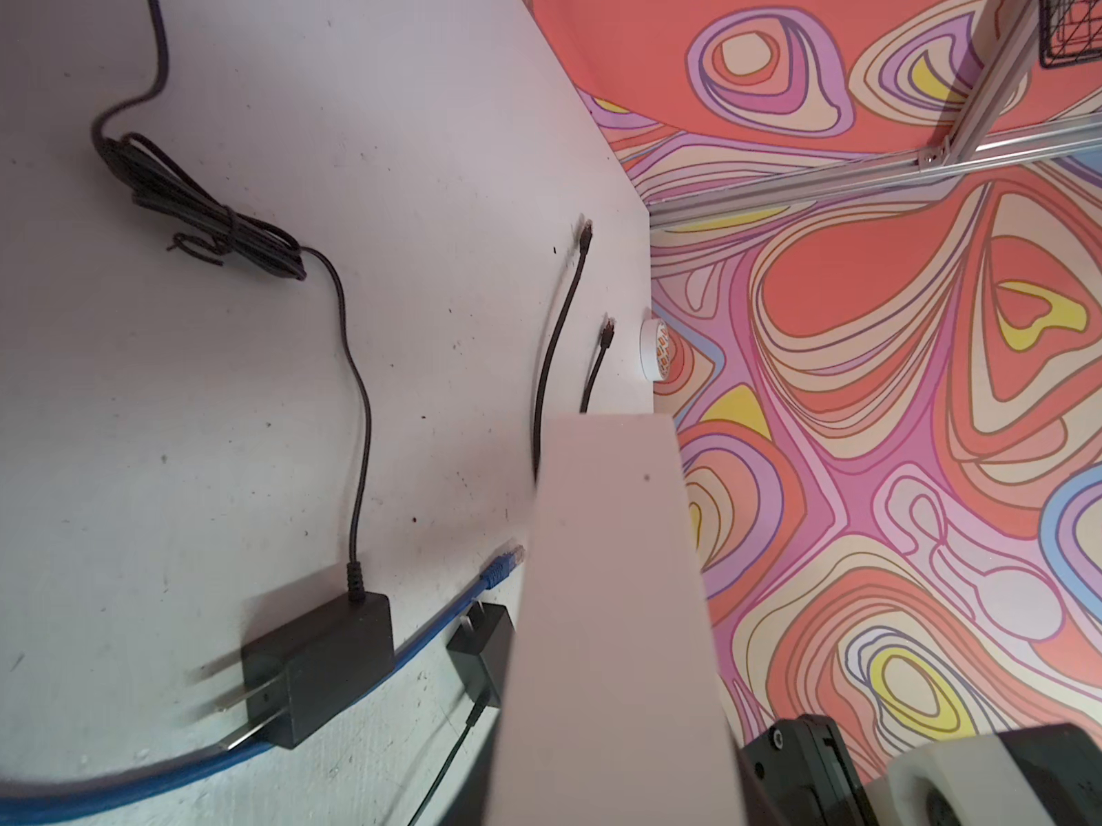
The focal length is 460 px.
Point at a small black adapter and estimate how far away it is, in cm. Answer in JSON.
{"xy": [323, 658], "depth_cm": 18.1}
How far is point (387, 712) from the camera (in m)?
0.24
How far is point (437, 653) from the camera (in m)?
0.28
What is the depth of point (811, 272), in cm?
73.7
